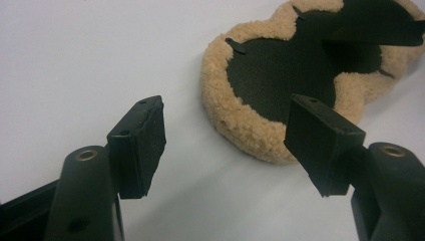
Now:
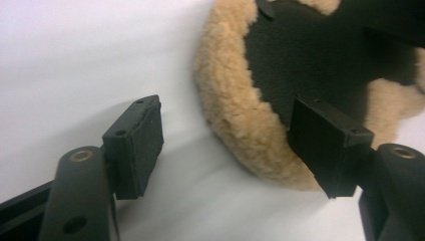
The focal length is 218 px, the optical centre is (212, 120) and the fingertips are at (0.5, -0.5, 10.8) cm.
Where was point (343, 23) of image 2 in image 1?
[303, 42]
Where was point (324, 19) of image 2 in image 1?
[286, 43]
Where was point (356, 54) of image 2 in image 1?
[318, 60]
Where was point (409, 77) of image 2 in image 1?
[373, 66]
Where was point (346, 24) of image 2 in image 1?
[305, 42]
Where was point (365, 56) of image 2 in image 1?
[326, 60]
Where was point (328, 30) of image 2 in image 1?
[291, 50]
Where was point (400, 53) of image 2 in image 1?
[358, 51]
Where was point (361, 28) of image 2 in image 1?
[320, 42]
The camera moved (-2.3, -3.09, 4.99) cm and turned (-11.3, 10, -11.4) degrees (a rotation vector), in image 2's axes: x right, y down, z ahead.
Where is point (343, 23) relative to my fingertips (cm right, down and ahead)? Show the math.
Match in image 1: (303, 42)
Lens distortion: small
Corrected for the turn = (303, 42) rotated by (11.3, -10, 11.4) degrees = (285, 13)
Shift in x = 285 − 343 = -58 px
Pixels from centre = 285 − 212 = 73 px
Depth = (focal length × move right − pixels from centre × move ahead) / shift = (218 × (-2.3) − 73 × 4.99) / (-58) = (-501.4 − 364.27) / (-58) = -865.67 / (-58) = 14.9 cm
Right of the camera = (x − centre x) × depth / focal length = (343 − 212) × 14.9 / 218 = 9.0 cm
Down from the camera = (y − centre y) × depth / focal length = (23 − 120) × 14.9 / 218 = -6.6 cm
From the fingertips = (right, down, depth) − fingertips = (9.0, -6.6, 14.9) − (0.5, -0.5, 10.8) = (8.5, -6.1, 4.1) cm
Would the fingertips close on that exact spot? no
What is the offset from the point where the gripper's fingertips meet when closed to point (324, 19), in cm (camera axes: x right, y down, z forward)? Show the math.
Match in image 1: (286, 43)
Lens distortion: small
Corrected for the turn = (286, 43) rotated by (11.3, -10, 11.4) degrees = (268, 10)
Shift in x = 268 − 324 = -56 px
Pixels from centre = 268 − 212 = 56 px
Depth = (focal length × move right − pixels from centre × move ahead) / shift = (218 × (-2.3) − 56 × 4.99) / (-56) = (-501.4 − 279.44) / (-56) = -780.84 / (-56) = 13.9 cm
Right of the camera = (x − centre x) × depth / focal length = (324 − 212) × 13.9 / 218 = 7.1 cm
Down from the camera = (y − centre y) × depth / focal length = (19 − 120) × 13.9 / 218 = -6.4 cm
From the fingertips = (right, down, depth) − fingertips = (7.1, -6.4, 13.9) − (0.5, -0.5, 10.8) = (6.6, -5.9, 3.1) cm
Would the fingertips close on that exact spot? no
